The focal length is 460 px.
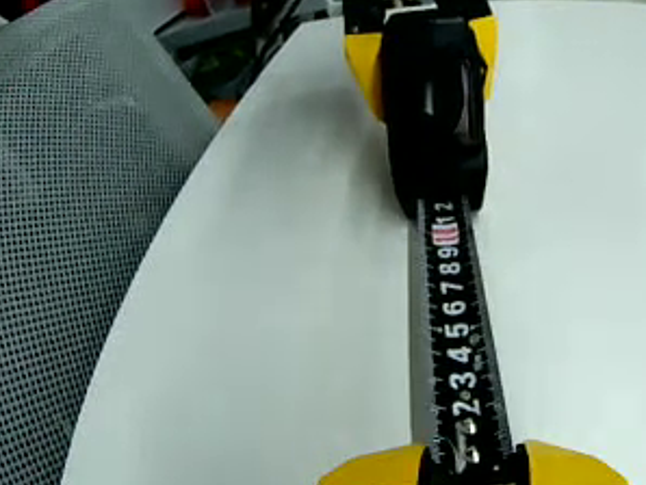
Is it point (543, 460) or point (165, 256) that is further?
point (165, 256)

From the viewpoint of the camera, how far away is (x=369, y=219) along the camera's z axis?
0.229 m

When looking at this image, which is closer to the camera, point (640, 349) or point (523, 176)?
point (640, 349)

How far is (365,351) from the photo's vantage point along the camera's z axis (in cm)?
17.2

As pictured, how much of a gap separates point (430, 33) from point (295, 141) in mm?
144

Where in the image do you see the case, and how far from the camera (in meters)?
[432,122], 0.186 meters

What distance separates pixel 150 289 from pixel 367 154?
14.9 cm

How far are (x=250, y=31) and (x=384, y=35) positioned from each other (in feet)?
3.438

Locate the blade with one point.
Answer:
(454, 336)

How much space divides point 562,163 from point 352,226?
12.1 centimetres

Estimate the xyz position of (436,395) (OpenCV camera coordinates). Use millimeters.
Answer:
(32, 46, 128)

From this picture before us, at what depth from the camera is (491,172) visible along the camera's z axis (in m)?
0.235

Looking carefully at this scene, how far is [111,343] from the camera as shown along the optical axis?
0.691 ft

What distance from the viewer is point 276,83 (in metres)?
0.409

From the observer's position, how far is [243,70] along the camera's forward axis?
145.3 cm

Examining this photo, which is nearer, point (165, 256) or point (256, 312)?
point (256, 312)

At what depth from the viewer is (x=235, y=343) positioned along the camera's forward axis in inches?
7.55

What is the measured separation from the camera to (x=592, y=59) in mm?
322

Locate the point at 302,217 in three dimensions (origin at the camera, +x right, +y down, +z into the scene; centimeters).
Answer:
(-1.1, -1.3, 24.4)
